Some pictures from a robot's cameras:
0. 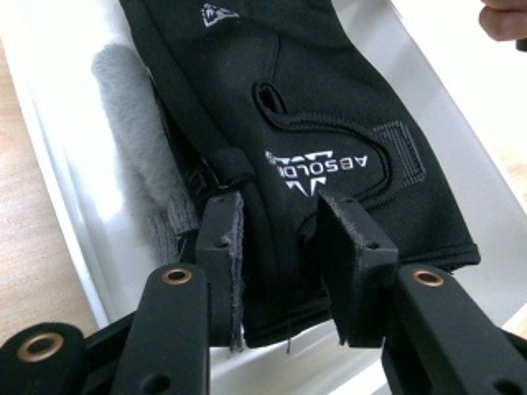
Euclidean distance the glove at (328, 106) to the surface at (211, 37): 65mm
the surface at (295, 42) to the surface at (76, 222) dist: 145mm
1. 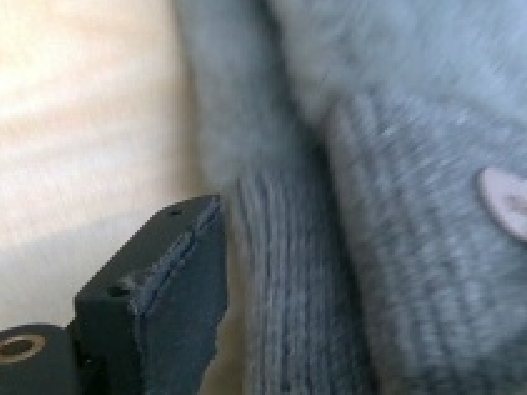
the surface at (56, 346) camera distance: 69mm
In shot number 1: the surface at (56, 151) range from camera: 140mm
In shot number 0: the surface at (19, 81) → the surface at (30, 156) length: 100mm
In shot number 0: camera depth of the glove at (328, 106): 165mm
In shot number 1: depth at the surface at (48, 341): 70mm
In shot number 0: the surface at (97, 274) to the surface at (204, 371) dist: 150mm
